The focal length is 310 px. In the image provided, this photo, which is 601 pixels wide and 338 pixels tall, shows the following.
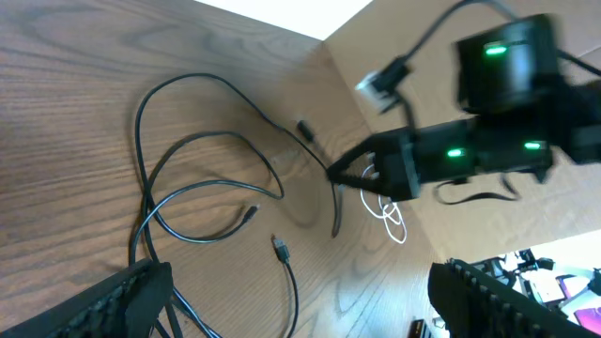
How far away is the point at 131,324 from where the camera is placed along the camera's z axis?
84mm

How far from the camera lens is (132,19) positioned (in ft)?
1.29

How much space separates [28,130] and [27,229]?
0.09 metres

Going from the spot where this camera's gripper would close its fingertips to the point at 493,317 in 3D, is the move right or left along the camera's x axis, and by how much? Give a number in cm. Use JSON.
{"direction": "right", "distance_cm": 4.8}

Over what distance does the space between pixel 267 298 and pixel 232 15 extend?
51.8cm

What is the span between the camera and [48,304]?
0.712 ft

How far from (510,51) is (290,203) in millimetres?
345

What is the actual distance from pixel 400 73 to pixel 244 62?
347mm

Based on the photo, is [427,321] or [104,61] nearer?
[104,61]

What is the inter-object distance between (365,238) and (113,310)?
594 mm

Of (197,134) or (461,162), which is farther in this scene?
(197,134)

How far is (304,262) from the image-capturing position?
1.487 ft

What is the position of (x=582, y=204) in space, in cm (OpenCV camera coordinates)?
(69.6, 8.7, 75.1)

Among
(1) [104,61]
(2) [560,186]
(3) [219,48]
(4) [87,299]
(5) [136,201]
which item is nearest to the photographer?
(4) [87,299]

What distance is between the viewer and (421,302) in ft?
2.34

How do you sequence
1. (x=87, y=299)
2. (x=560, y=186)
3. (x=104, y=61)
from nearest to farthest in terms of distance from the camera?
(x=87, y=299) → (x=104, y=61) → (x=560, y=186)

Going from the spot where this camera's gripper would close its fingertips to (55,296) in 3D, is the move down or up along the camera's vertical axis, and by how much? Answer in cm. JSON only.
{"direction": "down", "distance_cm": 6.0}

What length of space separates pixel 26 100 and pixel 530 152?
0.43 metres

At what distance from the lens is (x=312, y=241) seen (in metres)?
0.49

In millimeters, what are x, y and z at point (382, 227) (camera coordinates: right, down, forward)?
(189, 138, 722)

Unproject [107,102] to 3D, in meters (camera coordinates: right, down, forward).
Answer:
(-0.205, -0.070, 0.318)

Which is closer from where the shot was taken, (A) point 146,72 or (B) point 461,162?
(B) point 461,162

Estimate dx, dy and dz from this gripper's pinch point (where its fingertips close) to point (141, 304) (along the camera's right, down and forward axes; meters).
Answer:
(-0.046, 0.006, -0.007)

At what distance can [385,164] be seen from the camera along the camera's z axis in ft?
0.95

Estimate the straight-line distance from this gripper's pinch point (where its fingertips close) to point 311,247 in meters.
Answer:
0.40

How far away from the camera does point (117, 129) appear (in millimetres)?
314

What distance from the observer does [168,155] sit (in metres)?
0.35
